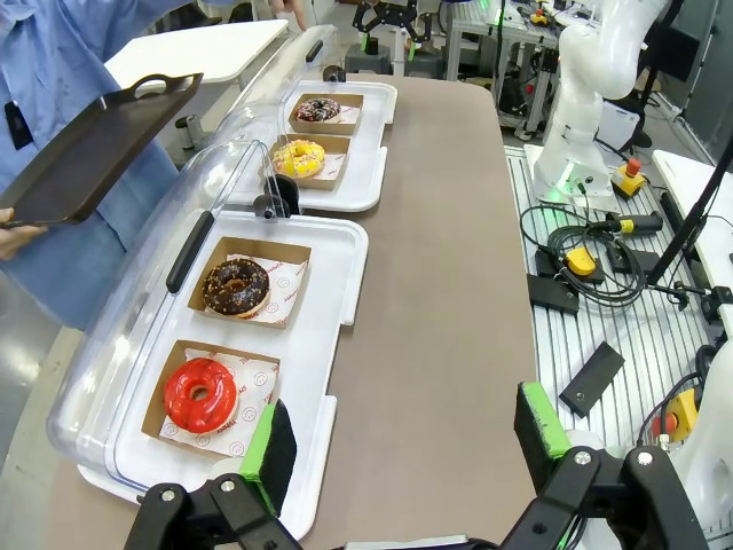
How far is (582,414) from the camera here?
1.945 ft

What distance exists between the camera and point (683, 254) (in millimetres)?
816

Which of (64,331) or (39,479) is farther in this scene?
(64,331)

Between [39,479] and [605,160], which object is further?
[605,160]

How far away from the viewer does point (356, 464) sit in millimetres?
430

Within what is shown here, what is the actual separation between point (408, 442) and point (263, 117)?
1.521 ft

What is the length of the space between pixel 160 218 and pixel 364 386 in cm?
30.4

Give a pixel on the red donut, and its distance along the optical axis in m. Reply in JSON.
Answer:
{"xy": [198, 393], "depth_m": 0.452}

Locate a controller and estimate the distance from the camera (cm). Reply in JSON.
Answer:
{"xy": [584, 260], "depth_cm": 75.9}

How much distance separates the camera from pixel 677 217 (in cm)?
89.6

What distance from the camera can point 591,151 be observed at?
85.0 cm

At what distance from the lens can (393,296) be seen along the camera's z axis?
0.57 m

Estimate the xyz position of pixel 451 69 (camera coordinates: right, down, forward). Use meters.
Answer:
(0.510, -1.250, 2.203)

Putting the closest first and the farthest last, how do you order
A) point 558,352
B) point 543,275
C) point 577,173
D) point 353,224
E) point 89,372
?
point 89,372, point 353,224, point 558,352, point 543,275, point 577,173

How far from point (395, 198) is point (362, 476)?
1.475ft

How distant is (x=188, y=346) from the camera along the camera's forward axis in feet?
1.60

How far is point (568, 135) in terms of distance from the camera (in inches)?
32.57

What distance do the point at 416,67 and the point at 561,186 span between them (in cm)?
181.4

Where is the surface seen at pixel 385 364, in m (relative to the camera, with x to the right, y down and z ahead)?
(0.025, 0.105, 0.508)
